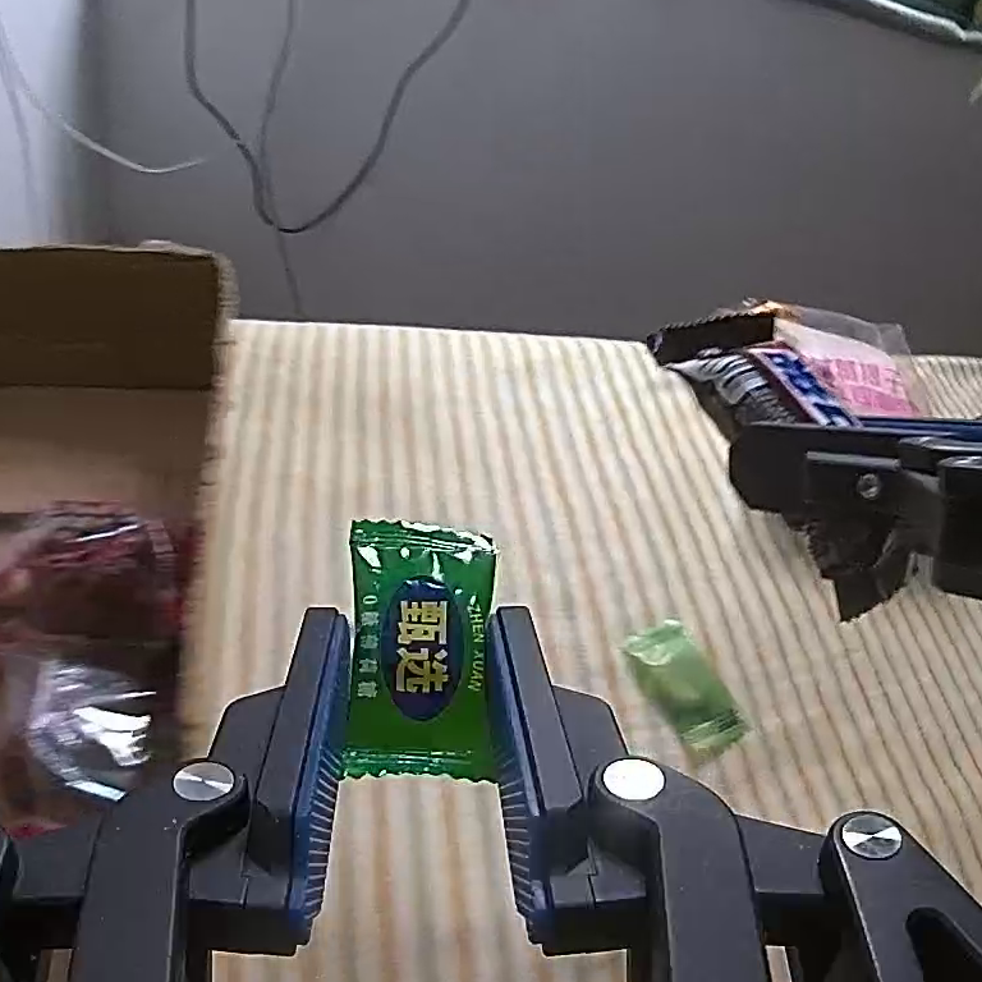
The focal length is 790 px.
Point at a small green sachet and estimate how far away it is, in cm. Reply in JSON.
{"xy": [683, 685], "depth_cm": 22.8}
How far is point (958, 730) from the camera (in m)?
0.220
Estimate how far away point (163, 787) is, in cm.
7.6
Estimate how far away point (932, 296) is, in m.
0.750
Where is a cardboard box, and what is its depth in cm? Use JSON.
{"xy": [23, 335], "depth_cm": 29.3}
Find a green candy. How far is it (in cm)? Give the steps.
Location: (416, 646)
Endpoints: (418, 776), (426, 524)
Apparent span = √((426 − 418)² + (776 − 524)²) = 252 px
Physical span ≈ 4.1 cm
Distance from the camera = focal length × physical span ÷ apparent span = 790 × 4.1 ÷ 252 = 12.9 cm
